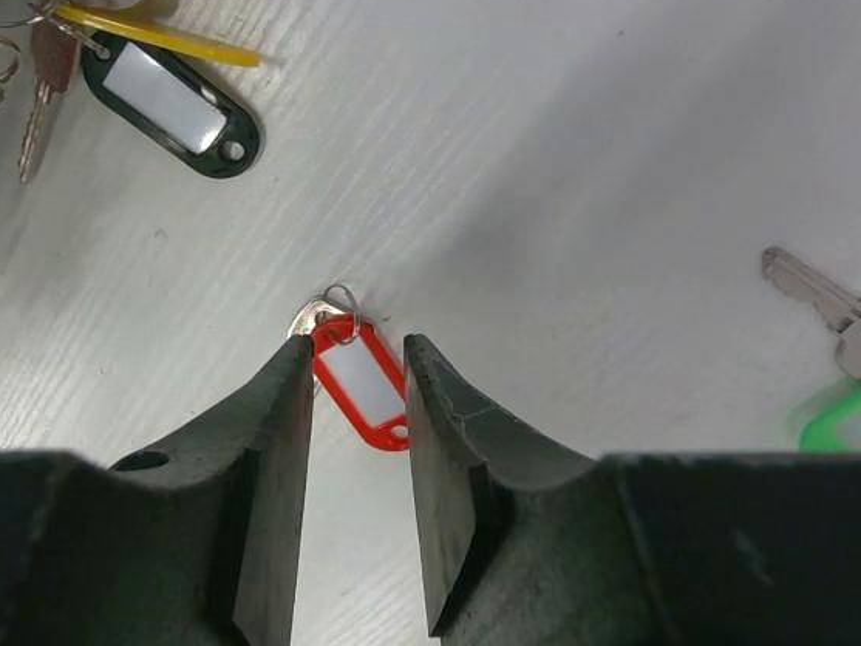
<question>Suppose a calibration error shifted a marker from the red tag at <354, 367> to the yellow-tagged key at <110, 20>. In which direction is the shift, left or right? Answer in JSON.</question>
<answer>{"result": "left"}</answer>
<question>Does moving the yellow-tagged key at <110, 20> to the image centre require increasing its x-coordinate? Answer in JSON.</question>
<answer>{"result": "yes"}</answer>
